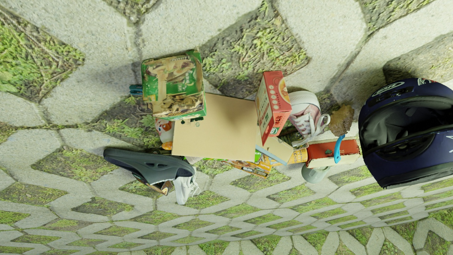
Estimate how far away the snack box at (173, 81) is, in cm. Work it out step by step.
Edges: (174, 55), (174, 120)
Real size parallel to the image plane: about 12.8 cm
Size in the image = 120 - 55 = 65 px
Focal length: about 320 px
Distance from the camera = focal length * real size / size in the image = 320 * 12.8 / 65 = 63.0 cm
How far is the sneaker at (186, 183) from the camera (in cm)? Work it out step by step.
Edges: (194, 166), (179, 204)
Real size parallel to the image plane: about 14.5 cm
Size in the image = sqrt((194 - 179)^2 + (204 - 166)^2) = 41 px
Distance from the camera = focal length * real size / size in the image = 320 * 14.5 / 41 = 113.2 cm
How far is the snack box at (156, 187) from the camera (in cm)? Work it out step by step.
Edges: (132, 173), (169, 191)
Real size parallel to the image plane: about 13.2 cm
Size in the image = sqrt((169 - 132)^2 + (191 - 173)^2) = 41 px
Distance from the camera = focal length * real size / size in the image = 320 * 13.2 / 41 = 103.0 cm
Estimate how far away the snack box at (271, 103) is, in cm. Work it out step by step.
Edges: (269, 71), (277, 136)
Real size parallel to the image plane: about 14.4 cm
Size in the image = sqrt((277 - 269)^2 + (136 - 71)^2) = 65 px
Distance from the camera = focal length * real size / size in the image = 320 * 14.4 / 65 = 70.9 cm
